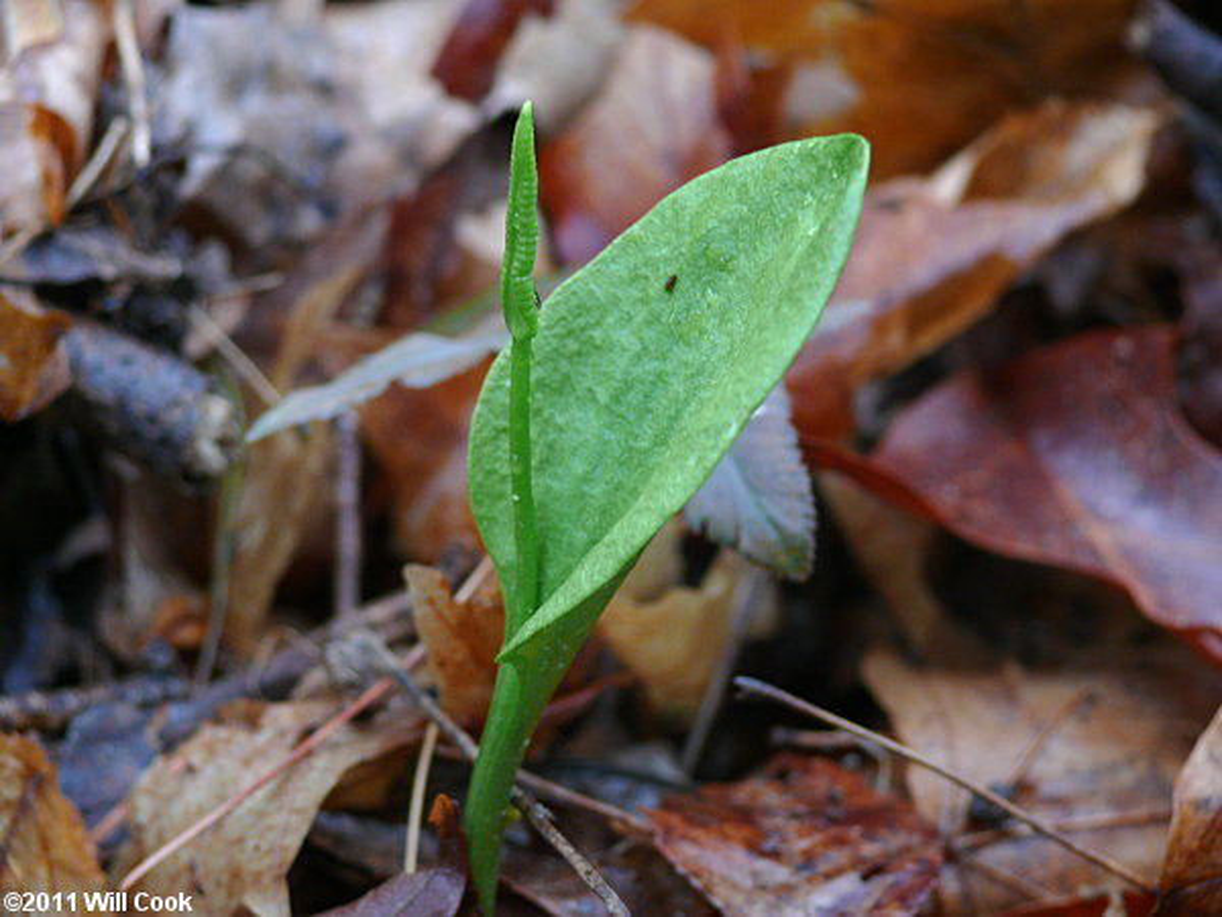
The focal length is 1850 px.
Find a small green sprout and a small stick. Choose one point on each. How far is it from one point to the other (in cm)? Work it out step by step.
Small green sprout: pixel (630, 402), depth ≈ 20.2 cm
Small stick: pixel (941, 771), depth ≈ 23.9 cm
Offset in the image plane ≈ 6.2 cm
Depth offset = 23.9 - 20.2 = 3.7 cm
Total distance = √(offset in the image plane² + depth offset²) = √(6.2² + 3.7²) = 7.2 cm
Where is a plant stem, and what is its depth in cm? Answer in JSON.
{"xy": [522, 483], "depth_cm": 19.6}
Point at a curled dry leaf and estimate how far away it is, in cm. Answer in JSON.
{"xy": [962, 245], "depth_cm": 32.2}
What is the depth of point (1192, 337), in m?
0.332
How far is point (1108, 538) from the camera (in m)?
0.293
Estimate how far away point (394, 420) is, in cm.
31.7
